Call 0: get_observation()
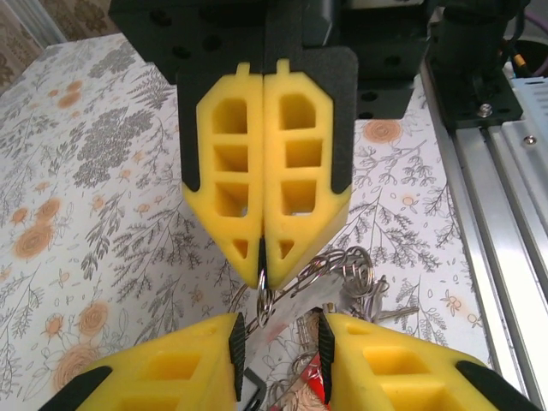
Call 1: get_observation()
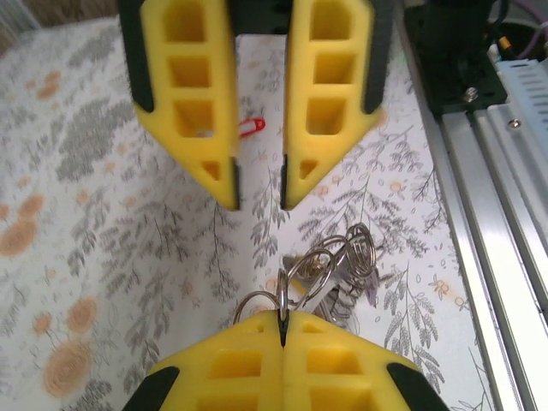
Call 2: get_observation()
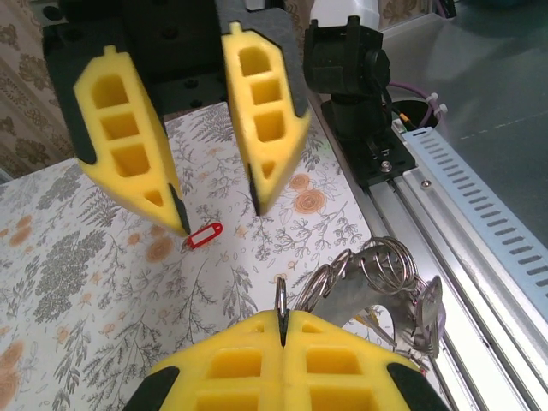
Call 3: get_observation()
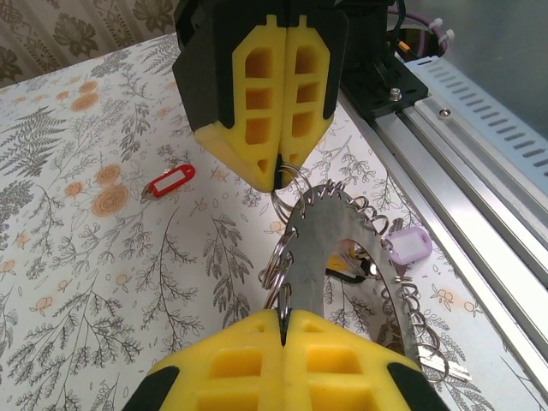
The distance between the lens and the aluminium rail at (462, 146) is 28.6 centimetres.
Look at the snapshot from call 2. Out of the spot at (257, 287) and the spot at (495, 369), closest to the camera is the spot at (495, 369).
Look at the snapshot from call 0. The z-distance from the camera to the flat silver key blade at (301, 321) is 25.5 centimetres.
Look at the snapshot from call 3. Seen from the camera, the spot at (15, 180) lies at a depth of 38.2 centimetres.
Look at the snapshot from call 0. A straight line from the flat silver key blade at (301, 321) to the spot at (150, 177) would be 24.6 centimetres long.
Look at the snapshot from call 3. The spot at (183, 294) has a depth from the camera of 25.2 centimetres.
